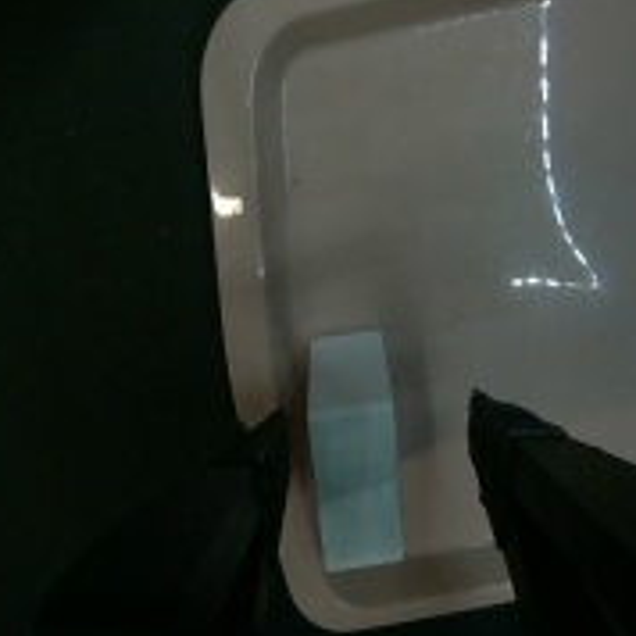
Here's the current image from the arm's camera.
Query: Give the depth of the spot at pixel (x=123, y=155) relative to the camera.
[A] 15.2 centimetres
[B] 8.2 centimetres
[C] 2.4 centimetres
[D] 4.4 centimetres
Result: A
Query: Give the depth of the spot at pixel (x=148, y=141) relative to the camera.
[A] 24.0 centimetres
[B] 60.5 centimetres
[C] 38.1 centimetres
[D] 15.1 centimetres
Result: D
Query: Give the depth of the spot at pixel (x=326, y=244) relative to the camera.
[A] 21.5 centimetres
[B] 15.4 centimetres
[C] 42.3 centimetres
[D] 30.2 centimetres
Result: B
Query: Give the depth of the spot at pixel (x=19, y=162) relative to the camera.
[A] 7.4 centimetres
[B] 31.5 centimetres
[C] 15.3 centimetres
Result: C
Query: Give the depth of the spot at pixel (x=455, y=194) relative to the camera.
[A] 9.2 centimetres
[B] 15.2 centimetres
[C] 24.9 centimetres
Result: B
